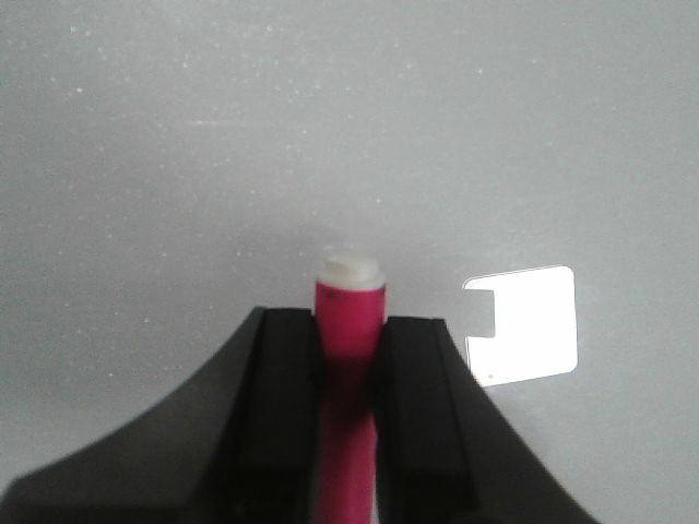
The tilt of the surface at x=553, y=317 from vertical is 89°.
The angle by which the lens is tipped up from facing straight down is 14°.
